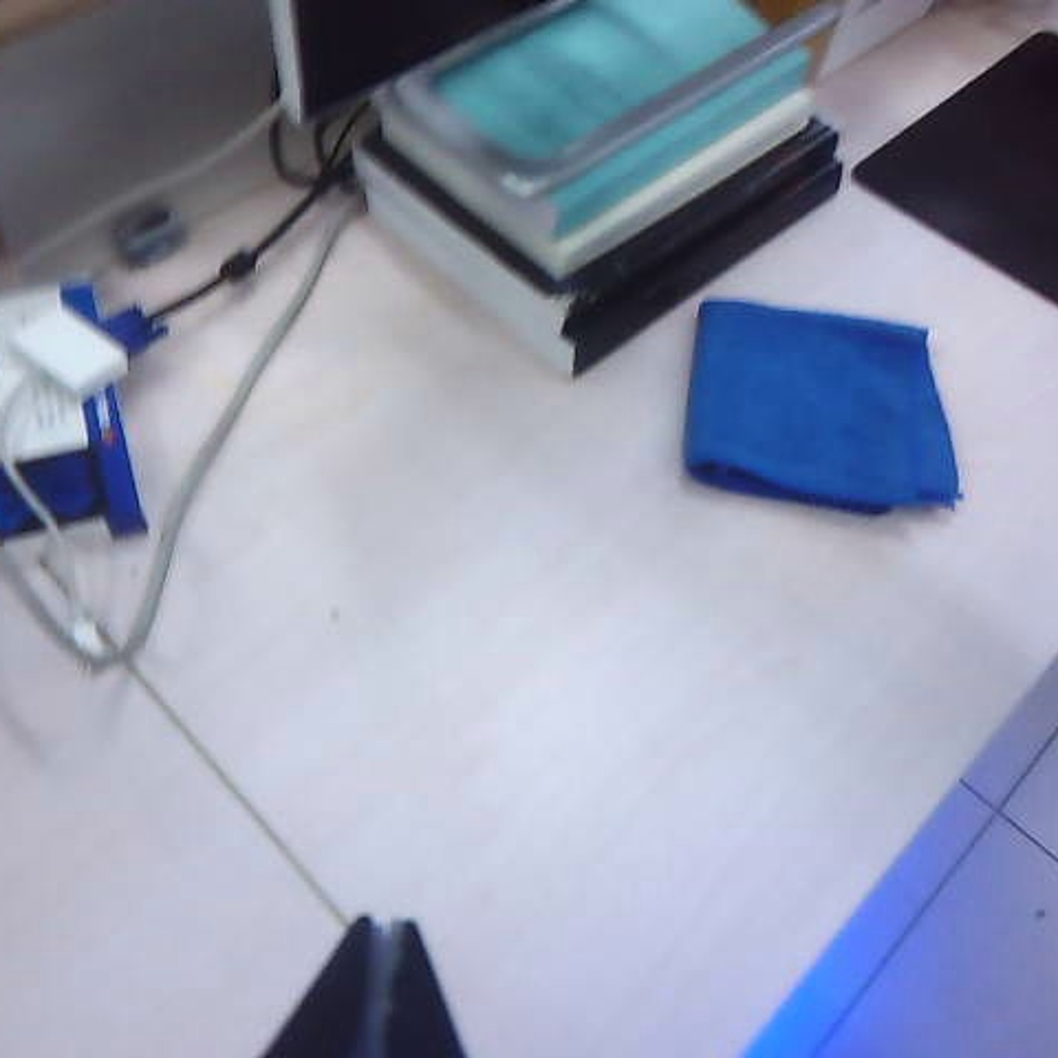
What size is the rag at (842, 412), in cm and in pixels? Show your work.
Physical size: about 16.5 cm
Edges: (688, 392), (948, 426)
Size in the image = sqrt((948 - 688)^2 + (426 - 392)^2) = 262 px
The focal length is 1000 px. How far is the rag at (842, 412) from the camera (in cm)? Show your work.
Distance from the camera = focal length * physical size / size in the image = 1000 * 16.5 / 262 = 63.0 cm
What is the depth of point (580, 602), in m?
0.57
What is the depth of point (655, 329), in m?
0.69
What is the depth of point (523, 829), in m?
0.50
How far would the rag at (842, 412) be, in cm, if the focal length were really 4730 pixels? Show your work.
Distance from the camera = focal length * physical size / size in the image = 4730 * 16.5 / 262 = 297.9 cm
